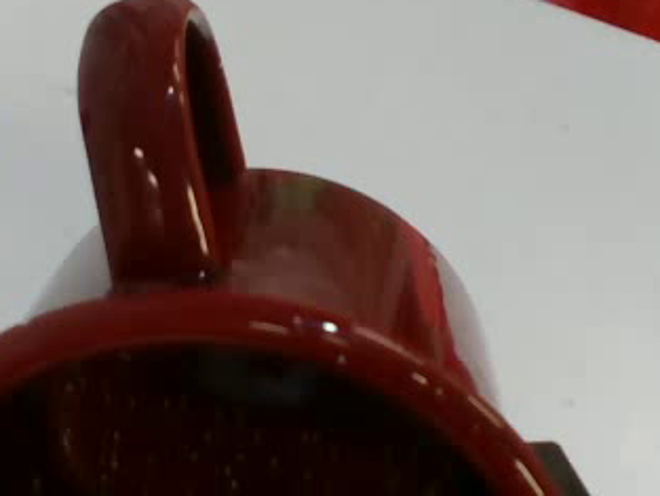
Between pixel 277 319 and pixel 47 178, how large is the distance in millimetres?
436

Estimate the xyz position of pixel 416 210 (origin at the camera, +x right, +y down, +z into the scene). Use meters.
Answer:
(0.038, -0.017, 0.568)

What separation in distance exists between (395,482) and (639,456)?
33.5 cm

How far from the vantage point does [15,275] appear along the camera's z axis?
1.697 feet

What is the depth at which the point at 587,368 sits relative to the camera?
0.532 m

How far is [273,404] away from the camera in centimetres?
19.7

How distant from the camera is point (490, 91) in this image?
2.020ft

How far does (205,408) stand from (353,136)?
0.399m

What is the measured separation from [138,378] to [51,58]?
16.46 inches

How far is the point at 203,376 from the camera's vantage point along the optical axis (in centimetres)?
19.5

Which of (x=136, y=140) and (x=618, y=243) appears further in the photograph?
(x=618, y=243)

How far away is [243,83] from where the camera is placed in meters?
0.596

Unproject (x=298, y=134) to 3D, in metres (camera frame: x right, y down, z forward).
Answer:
(-0.014, -0.052, 0.583)

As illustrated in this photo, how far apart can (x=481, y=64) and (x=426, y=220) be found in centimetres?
10.3

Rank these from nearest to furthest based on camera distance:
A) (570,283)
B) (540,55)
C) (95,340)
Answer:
1. (95,340)
2. (570,283)
3. (540,55)

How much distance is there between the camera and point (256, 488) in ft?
0.657

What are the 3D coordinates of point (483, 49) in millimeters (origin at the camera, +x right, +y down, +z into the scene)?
(75, -97, 632)

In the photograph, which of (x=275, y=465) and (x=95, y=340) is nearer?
(x=95, y=340)

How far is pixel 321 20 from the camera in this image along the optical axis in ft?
2.056

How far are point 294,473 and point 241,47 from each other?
431 millimetres

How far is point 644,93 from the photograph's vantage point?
63.1 cm

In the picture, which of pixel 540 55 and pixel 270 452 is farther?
pixel 540 55

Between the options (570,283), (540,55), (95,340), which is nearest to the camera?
(95,340)
